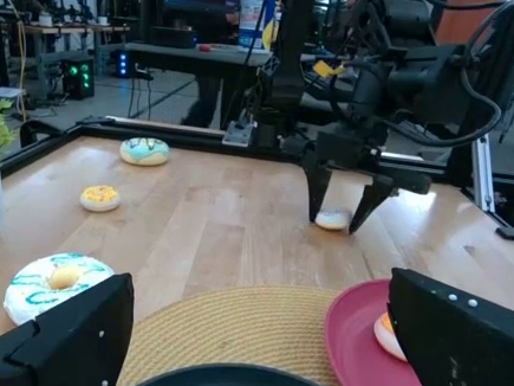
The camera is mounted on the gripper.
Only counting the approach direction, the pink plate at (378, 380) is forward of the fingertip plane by 0.125 m.
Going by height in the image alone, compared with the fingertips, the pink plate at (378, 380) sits lower.
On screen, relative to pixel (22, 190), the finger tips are lower.
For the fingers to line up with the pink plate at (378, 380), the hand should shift 0.104 m right.
